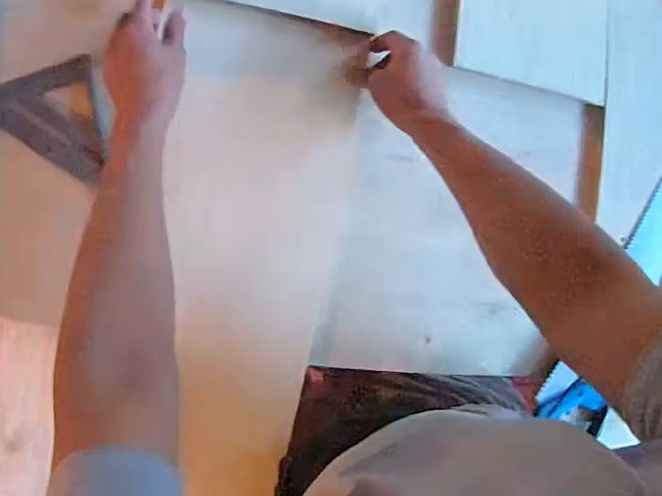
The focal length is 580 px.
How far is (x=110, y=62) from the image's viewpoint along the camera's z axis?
1.743 ft

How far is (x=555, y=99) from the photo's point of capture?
729 mm

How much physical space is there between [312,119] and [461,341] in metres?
0.352

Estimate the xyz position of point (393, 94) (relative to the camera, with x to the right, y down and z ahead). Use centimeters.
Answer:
(6.8, -16.4, 60.2)

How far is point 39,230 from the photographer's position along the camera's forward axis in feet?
2.087

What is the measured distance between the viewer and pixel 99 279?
0.412 m

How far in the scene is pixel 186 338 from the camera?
70.7 cm

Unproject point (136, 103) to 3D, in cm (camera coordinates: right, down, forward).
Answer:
(-18.3, -13.4, 50.9)

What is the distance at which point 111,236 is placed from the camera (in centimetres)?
43.6

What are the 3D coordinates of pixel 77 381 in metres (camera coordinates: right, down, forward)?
(-0.172, 0.096, 0.363)

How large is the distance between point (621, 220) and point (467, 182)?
15.12 inches

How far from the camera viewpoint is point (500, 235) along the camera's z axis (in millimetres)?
488

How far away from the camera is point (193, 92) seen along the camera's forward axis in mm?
639

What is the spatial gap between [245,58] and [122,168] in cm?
24.2

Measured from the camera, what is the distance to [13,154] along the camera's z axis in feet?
2.025
